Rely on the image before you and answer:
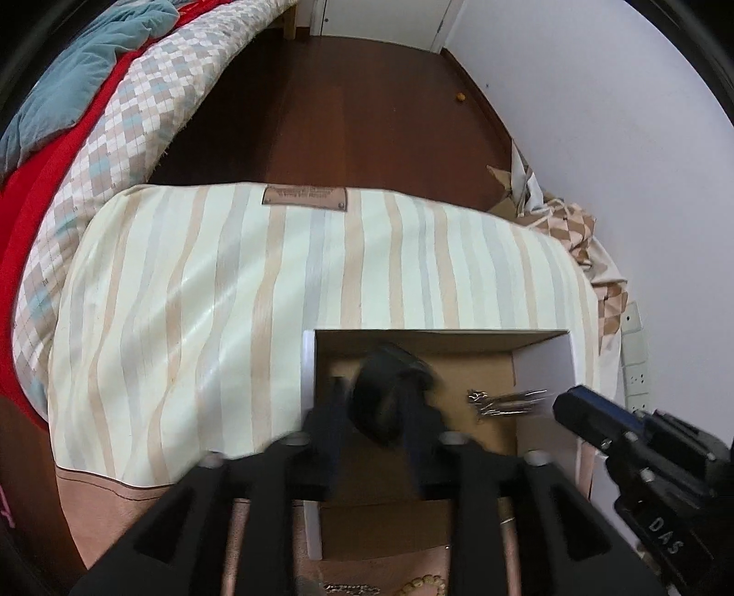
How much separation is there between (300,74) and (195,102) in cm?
102.6

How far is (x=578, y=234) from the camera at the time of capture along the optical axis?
1.635 feet

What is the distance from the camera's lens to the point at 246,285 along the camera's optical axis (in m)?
0.192

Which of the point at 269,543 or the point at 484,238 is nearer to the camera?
the point at 269,543

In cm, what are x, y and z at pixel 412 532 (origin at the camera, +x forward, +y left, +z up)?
(16.5, -3.3, -17.0)

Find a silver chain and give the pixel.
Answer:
[505,398]

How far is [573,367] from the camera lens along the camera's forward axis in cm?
15.1

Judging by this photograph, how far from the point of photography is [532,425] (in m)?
0.185

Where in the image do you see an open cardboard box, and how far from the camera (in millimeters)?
(544,367), 179 millimeters

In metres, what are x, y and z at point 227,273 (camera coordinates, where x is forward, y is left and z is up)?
(0.191, 0.106, 0.028)

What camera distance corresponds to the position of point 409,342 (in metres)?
0.164

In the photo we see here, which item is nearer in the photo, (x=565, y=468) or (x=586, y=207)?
(x=565, y=468)

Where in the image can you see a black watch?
(386,367)

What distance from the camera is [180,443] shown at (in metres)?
0.141

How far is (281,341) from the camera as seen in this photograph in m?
0.185

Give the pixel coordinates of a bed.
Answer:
(92, 138)

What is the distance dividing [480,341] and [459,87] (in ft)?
5.657

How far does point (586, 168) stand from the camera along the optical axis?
0.630 metres

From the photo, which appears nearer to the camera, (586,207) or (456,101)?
(586,207)

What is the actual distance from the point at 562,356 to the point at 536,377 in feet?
0.108

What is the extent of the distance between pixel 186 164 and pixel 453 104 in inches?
48.72
